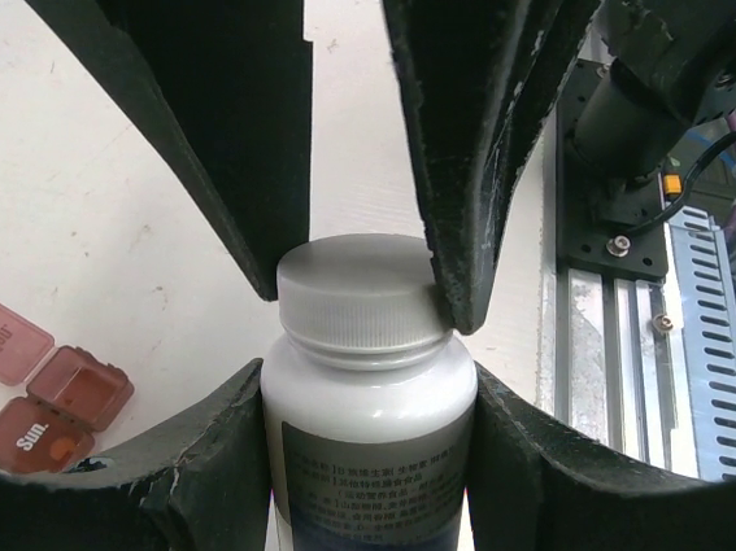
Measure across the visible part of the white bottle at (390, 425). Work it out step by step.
Actual span ~ 4.5 cm
Endpoints: (266, 425), (470, 425)
Apparent span = 470 - 266 = 204 px
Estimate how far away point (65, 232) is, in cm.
28.8
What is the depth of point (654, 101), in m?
0.287
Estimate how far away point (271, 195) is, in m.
0.104
